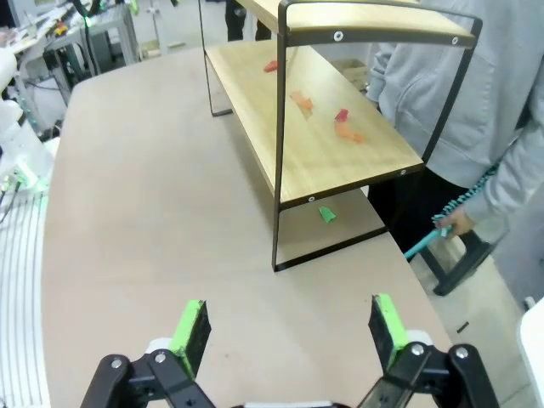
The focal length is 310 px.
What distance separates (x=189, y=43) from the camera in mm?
2799

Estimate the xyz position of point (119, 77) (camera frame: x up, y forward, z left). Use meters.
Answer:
(0.404, 0.794, 0.461)

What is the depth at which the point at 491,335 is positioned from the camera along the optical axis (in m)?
1.156

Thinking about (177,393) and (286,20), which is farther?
(286,20)

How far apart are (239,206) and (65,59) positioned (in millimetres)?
2331

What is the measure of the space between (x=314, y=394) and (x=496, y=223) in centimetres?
112.2

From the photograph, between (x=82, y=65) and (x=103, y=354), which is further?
(x=82, y=65)

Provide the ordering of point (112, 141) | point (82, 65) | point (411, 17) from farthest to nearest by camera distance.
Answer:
point (82, 65)
point (112, 141)
point (411, 17)

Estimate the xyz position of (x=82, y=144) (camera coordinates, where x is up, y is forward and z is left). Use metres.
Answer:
(0.154, 0.617, 0.442)

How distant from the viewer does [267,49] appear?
54.2 cm

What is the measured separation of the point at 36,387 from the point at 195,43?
320.1cm

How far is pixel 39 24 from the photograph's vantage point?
5.632ft

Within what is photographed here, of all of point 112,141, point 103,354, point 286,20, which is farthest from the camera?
point 112,141

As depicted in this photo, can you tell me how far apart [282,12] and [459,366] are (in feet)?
0.659

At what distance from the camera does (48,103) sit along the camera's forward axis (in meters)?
1.820

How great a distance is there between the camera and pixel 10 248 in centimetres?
59.9

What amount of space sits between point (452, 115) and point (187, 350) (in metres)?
0.583

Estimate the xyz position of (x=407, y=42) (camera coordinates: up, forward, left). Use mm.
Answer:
(135, 204, -109)

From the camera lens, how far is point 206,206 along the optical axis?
1.695ft

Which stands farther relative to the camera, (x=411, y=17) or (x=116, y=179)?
(x=116, y=179)

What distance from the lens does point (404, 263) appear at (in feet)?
1.488

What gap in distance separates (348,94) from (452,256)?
4.124 ft

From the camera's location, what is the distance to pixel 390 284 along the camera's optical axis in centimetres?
43.3
